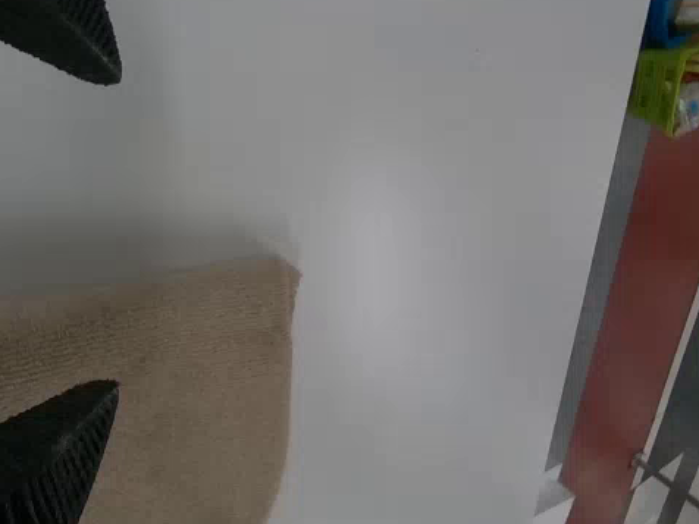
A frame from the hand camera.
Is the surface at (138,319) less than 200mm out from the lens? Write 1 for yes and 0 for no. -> 0
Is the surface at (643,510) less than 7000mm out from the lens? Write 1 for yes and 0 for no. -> 1
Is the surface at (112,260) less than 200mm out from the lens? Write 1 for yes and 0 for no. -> 0
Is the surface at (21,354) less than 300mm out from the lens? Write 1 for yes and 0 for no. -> 1
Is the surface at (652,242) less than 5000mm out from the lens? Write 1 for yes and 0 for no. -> 1
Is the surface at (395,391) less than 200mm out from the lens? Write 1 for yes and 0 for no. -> 0
